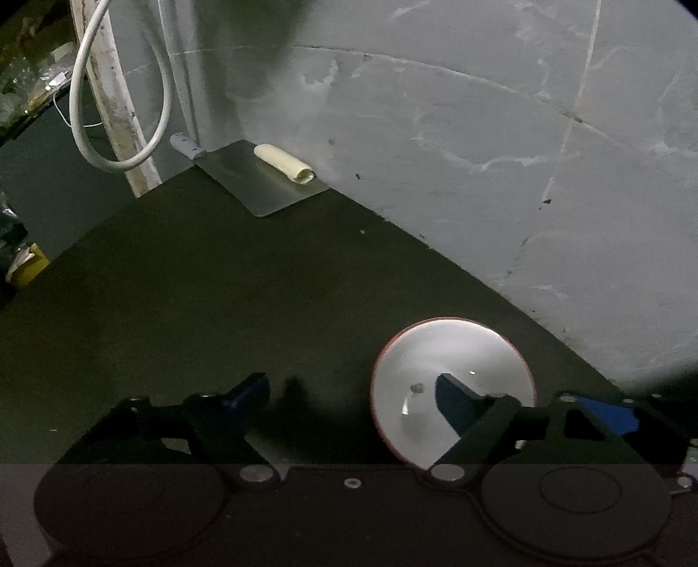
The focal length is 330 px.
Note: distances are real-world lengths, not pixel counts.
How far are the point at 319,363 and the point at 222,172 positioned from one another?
0.26m

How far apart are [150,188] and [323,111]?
19.54 inches

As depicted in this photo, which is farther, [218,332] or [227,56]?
[227,56]

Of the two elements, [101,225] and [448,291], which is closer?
[448,291]

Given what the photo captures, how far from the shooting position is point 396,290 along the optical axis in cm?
23.6

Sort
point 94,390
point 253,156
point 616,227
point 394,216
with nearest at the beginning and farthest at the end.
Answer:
point 616,227
point 94,390
point 394,216
point 253,156

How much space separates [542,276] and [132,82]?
2.169 feet

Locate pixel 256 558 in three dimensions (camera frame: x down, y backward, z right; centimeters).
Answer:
(3.8, -3.5, -1.4)

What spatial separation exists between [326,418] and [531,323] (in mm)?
160

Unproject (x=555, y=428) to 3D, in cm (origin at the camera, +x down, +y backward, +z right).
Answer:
(3.5, -7.1, 5.4)

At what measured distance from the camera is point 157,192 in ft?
1.09

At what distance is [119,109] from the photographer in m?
0.40

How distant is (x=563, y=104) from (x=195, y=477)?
0.21 m

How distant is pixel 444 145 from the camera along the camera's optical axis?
0.20m

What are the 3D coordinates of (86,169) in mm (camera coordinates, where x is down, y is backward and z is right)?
(-382, -657, -779)

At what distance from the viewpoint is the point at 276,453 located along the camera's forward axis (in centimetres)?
16.6

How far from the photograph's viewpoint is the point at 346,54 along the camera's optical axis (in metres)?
0.20

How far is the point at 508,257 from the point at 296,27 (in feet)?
0.84

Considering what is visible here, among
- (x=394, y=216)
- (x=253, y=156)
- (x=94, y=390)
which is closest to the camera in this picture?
(x=94, y=390)

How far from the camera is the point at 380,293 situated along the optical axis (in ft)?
0.77

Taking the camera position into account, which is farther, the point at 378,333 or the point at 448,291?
the point at 448,291

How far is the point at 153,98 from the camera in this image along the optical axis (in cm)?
42.4

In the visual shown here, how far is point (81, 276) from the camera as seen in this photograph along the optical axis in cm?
25.3
